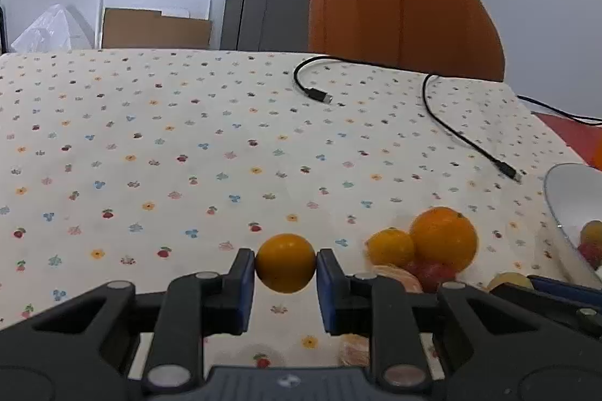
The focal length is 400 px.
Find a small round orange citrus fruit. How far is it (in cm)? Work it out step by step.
Pixel: (287, 256)
Endpoints: (285, 233), (285, 292)
Apparent span = 292 - 233 = 59 px
True span ~ 2.1 cm
Distance from the camera = focal length * true span / apparent span = 400 * 2.1 / 59 = 14.2 cm
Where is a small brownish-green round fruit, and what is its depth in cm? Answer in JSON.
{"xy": [594, 232], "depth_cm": 24.9}
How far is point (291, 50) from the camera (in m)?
1.692
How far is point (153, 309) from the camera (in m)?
0.090
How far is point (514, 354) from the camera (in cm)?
5.9
